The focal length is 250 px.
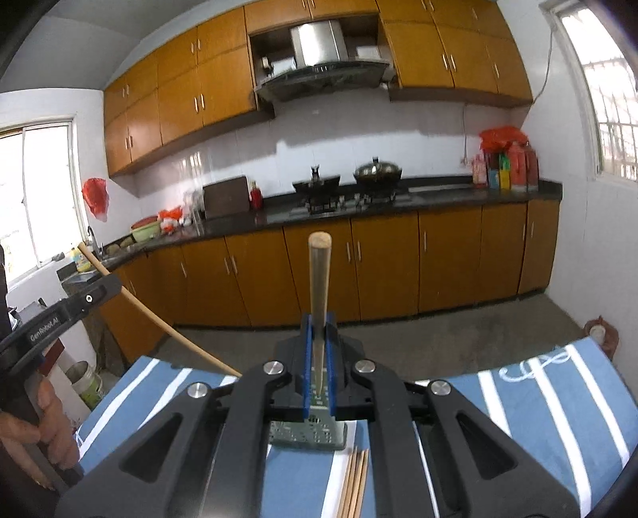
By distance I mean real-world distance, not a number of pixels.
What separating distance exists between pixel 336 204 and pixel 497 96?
1500mm

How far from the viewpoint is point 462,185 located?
1.629 m

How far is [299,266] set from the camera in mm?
1464

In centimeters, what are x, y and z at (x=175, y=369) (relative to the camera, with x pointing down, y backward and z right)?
(28.1, -50.9, -36.8)

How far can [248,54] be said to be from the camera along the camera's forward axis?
45.82 inches

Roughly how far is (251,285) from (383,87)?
1.756 metres

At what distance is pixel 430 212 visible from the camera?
4.100 feet

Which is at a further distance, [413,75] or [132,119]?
[132,119]

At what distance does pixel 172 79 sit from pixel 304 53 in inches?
40.75

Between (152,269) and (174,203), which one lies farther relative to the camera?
(174,203)

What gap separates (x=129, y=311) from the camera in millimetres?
1337

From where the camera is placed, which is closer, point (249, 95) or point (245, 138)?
point (249, 95)

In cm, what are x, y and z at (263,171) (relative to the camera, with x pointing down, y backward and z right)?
(-70.5, -183.9, -43.7)

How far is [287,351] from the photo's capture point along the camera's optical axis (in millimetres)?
91

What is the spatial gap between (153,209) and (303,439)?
101.69 inches

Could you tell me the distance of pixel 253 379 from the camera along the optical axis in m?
0.071

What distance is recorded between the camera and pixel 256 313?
163.9 cm
